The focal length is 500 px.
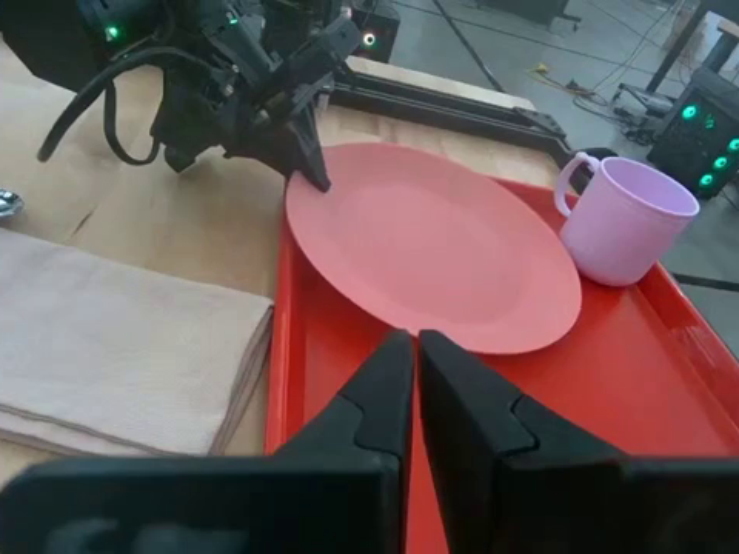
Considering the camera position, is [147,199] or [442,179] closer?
[147,199]

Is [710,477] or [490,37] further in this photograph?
[490,37]

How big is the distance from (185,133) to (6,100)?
0.619 ft

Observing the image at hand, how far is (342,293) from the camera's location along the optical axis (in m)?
0.33

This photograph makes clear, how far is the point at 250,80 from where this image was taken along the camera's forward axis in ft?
1.10

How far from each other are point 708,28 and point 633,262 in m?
4.22

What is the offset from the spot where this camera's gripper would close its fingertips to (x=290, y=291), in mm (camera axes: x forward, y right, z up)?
(196, -59, 9)

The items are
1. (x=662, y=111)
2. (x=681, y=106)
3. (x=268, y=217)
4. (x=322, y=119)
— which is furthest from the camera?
(x=662, y=111)

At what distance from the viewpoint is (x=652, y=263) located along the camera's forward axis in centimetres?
43.7

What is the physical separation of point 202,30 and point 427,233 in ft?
0.74

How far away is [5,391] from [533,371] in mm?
307

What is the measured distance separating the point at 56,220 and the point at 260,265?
0.14 meters

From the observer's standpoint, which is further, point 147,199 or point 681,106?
point 681,106

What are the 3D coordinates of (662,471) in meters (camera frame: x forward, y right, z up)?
(0.035, 0.021, -0.014)

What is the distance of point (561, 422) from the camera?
66 mm

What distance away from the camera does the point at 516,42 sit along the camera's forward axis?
460.0 cm

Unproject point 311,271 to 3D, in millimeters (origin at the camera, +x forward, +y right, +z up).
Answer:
(359, -41, 4)

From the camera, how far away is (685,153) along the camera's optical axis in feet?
10.38

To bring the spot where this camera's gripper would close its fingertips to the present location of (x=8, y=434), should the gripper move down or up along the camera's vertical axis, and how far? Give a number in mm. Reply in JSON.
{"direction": "down", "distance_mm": 52}

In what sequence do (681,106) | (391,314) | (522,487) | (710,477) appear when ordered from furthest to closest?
(681,106), (391,314), (522,487), (710,477)

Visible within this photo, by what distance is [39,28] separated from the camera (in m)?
0.28

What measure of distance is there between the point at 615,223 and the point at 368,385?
39.1cm

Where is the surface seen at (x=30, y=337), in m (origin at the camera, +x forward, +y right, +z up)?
(0.258, -0.177, -0.032)

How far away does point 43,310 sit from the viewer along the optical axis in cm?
27.2

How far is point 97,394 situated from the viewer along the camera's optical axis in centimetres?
24.6

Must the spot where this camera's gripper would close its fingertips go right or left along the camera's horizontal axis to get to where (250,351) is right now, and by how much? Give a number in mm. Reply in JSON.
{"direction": "left", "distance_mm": 79}

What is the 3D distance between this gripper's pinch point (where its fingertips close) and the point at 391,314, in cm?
22.1
